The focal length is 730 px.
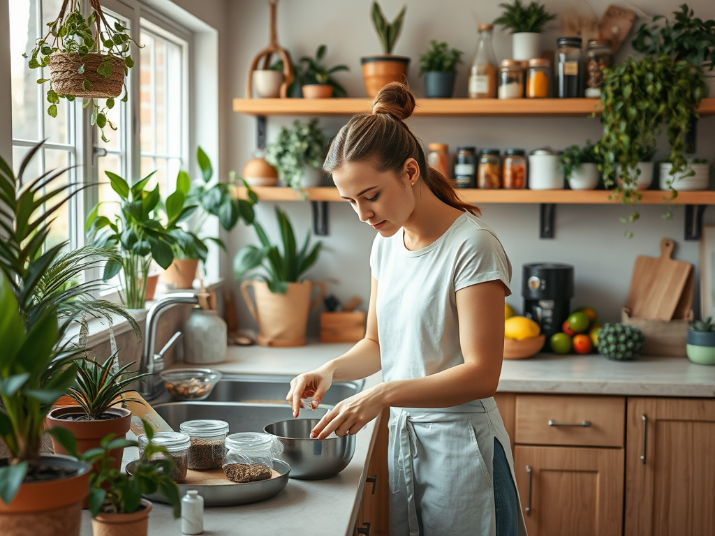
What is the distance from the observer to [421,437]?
164cm

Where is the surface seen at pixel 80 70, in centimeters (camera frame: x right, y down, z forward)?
(-55, -40, 146)

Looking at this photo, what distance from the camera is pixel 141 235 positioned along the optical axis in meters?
2.02

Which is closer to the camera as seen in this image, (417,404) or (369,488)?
(417,404)

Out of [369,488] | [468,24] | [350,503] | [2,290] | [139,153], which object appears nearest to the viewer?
[2,290]

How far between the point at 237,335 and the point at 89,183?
39.3 inches

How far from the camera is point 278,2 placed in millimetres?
3035

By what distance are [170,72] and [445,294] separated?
1799 millimetres

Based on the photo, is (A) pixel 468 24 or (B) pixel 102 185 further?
(A) pixel 468 24

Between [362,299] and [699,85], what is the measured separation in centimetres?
154

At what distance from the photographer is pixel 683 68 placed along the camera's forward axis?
2631 millimetres

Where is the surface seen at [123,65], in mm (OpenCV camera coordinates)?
(-496, -431, 1551)

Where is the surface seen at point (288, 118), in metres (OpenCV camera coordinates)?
(-0.30, -0.63, 3.11)

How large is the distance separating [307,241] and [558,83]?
3.86 ft

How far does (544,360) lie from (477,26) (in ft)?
4.46

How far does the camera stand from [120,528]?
3.46 feet

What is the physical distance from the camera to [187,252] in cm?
222

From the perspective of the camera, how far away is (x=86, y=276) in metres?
2.21

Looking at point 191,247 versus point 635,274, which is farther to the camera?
point 635,274

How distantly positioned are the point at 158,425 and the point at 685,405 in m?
1.72

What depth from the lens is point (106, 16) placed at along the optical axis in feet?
7.09

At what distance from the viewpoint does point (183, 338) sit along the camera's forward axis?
2.59 meters

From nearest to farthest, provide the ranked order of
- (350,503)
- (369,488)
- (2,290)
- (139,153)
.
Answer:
(2,290), (350,503), (369,488), (139,153)
